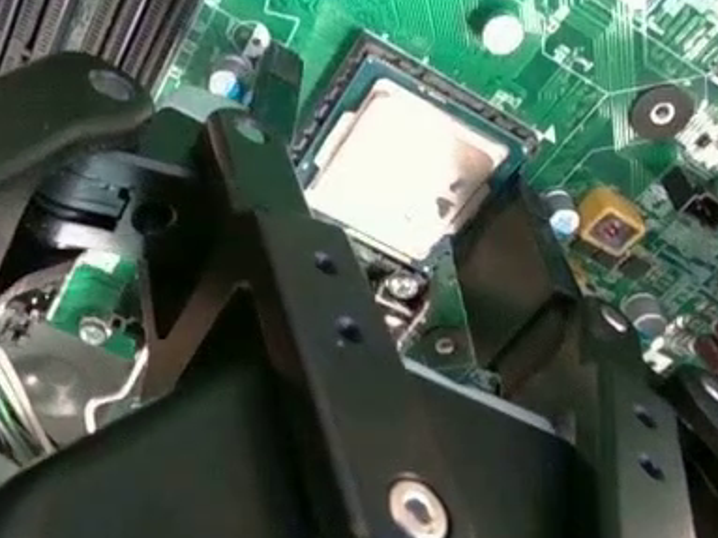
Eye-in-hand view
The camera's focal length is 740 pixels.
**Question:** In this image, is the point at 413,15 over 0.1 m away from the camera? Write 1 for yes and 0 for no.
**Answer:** 1

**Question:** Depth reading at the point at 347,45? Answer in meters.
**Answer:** The point at 347,45 sits about 0.140 m away.

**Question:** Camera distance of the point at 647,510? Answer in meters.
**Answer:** 0.082 m or so.

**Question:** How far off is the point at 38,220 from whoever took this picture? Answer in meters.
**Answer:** That's 0.102 m.

